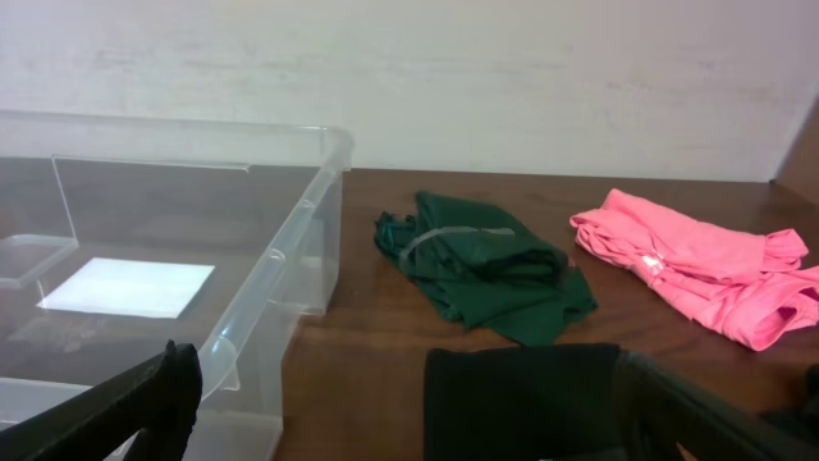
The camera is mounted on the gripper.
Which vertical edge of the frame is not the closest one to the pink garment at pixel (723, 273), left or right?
left
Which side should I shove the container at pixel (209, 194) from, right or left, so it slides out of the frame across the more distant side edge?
left
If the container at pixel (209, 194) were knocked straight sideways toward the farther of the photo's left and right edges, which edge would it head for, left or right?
right
